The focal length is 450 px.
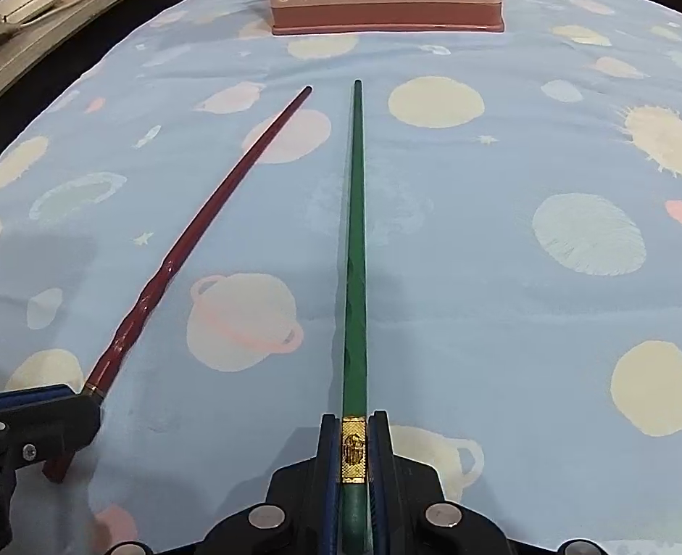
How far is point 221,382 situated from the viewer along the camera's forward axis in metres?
0.145

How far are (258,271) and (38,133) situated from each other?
29.6cm

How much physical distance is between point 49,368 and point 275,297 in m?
0.104

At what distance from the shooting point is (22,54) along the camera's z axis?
0.312m

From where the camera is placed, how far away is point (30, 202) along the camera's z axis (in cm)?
24.2

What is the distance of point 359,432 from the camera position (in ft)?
0.384

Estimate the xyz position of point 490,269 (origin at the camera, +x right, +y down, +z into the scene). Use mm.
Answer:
(54, -3, 157)

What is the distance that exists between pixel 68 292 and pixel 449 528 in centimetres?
19.2

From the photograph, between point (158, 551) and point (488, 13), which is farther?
point (488, 13)

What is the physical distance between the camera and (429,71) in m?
0.252

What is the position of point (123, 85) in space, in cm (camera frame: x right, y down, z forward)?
(-18.2, -16.4, 32.3)

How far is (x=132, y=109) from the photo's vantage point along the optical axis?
28.7 cm

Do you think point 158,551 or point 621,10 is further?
point 621,10

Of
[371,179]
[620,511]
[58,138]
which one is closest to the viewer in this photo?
[620,511]

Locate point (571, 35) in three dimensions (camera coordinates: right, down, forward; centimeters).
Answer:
(17.7, -19.5, 28.3)

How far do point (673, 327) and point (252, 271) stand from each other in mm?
162

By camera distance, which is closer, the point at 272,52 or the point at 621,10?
the point at 272,52

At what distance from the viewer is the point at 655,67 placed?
0.250 metres

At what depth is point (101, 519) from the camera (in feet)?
0.387

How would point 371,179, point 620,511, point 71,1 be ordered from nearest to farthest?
point 620,511 < point 371,179 < point 71,1

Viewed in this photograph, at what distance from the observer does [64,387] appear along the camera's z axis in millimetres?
138

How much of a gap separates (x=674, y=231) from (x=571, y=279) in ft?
0.212

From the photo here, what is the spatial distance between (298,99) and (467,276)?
0.155 meters
